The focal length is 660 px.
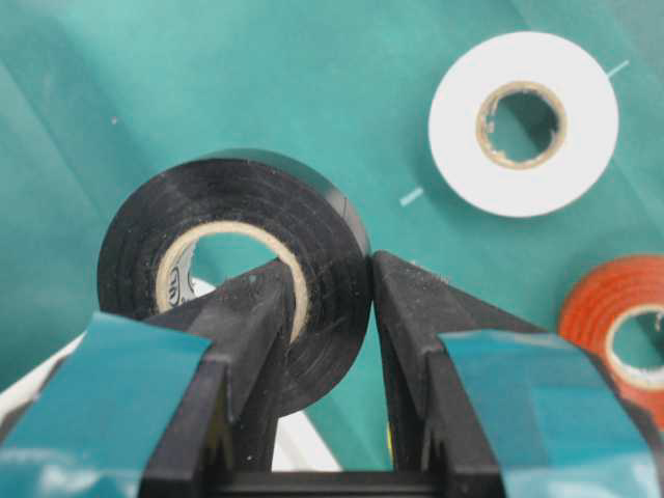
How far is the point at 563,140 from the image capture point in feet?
0.912

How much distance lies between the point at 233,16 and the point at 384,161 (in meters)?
0.105

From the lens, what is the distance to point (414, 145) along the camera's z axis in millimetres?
314

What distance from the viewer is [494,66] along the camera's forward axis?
28.0 centimetres

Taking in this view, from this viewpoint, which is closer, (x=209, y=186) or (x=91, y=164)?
(x=209, y=186)

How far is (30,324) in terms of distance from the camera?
39.9 cm

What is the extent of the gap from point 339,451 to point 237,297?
9.92 inches

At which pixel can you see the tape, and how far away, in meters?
(223, 192), 0.152 meters

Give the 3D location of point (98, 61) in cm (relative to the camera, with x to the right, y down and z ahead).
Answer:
(-12.0, -9.9, 35.5)

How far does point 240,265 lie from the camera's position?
347 mm

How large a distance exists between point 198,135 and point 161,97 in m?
0.029

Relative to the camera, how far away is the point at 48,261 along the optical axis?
38.9cm

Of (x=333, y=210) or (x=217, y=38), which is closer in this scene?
(x=333, y=210)

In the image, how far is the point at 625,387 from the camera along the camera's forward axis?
289 millimetres

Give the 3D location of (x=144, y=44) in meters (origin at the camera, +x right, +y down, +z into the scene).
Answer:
(-0.092, -0.105, 0.346)

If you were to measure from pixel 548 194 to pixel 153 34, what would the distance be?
8.42 inches

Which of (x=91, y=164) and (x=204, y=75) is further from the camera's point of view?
(x=91, y=164)

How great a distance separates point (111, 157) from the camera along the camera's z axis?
0.364 m
